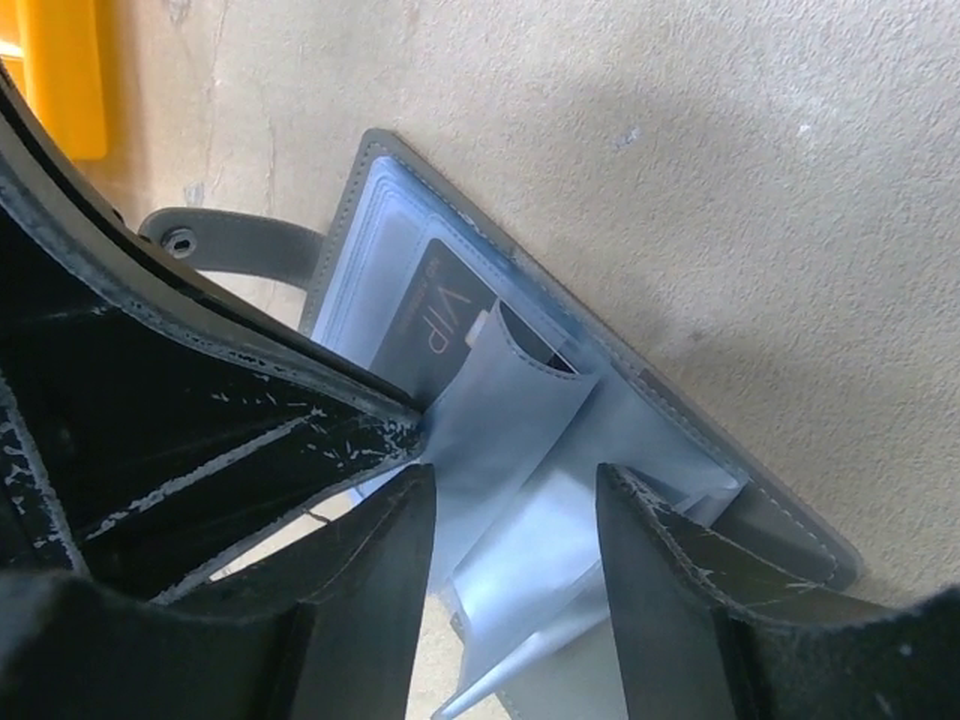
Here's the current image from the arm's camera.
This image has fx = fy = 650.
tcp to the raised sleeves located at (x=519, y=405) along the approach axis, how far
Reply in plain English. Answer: Moving straight along its axis, the tool tip reaches the level of the raised sleeves located at (x=519, y=405) after 0.5 inches.
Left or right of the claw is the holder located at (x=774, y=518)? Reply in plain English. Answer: In this image, the holder located at (x=774, y=518) sits on the gripper's right.
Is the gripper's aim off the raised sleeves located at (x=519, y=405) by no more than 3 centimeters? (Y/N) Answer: Y.
